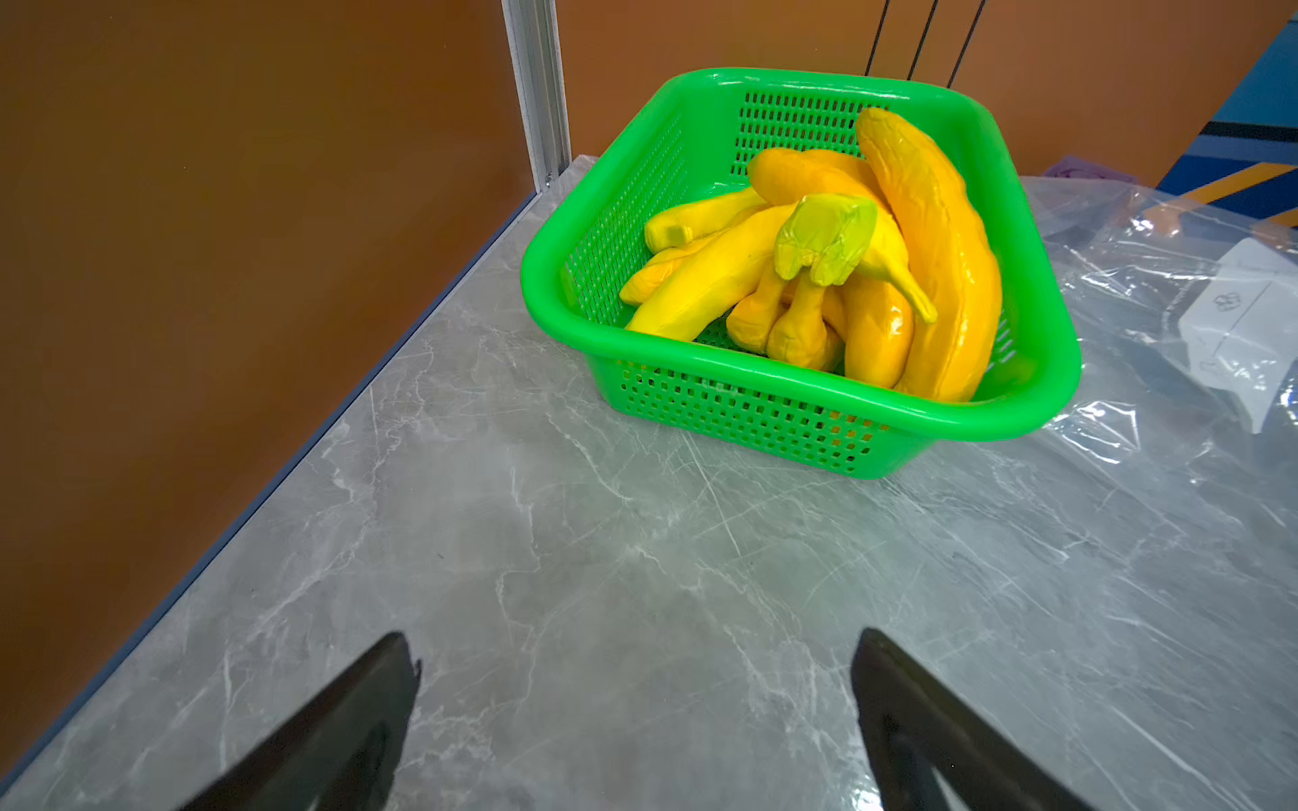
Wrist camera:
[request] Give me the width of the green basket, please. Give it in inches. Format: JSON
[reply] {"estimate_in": 10.4}
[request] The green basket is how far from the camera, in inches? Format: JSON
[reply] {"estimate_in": 16.2}
